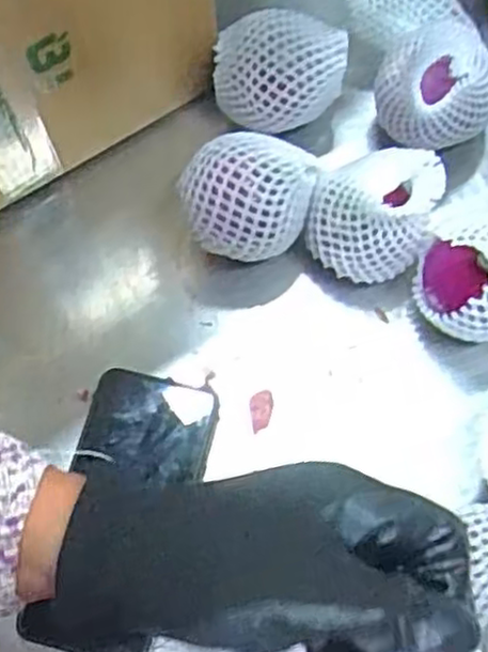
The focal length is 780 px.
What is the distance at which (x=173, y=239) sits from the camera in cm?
55.1

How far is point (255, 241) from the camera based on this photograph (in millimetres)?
492

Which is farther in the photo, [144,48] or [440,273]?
[144,48]

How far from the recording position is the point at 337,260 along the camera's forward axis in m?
0.500

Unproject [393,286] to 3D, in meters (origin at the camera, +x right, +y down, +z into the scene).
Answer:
(0.101, -0.026, 0.525)

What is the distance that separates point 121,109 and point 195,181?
12.0cm

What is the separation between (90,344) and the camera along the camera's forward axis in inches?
20.68

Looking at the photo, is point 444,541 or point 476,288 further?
point 476,288

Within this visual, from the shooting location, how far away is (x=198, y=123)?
58.5cm

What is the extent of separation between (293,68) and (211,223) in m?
0.124

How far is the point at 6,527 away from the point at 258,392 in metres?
0.256

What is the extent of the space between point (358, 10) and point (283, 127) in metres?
0.102

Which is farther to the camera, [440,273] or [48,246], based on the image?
[48,246]

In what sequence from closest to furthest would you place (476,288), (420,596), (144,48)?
(420,596)
(476,288)
(144,48)

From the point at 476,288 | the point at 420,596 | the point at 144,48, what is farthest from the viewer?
the point at 144,48

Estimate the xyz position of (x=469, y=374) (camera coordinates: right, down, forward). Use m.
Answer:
(0.146, 0.031, 0.503)

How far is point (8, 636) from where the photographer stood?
1.469 ft

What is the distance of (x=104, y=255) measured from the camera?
1.819 feet

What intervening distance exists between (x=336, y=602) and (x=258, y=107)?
0.376 metres

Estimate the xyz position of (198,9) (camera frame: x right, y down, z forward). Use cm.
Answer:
(-3.0, -20.6, 51.0)

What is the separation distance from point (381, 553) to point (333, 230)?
10.38 inches

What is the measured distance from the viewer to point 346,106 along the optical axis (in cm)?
57.8

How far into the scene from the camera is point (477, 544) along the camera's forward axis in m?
0.390
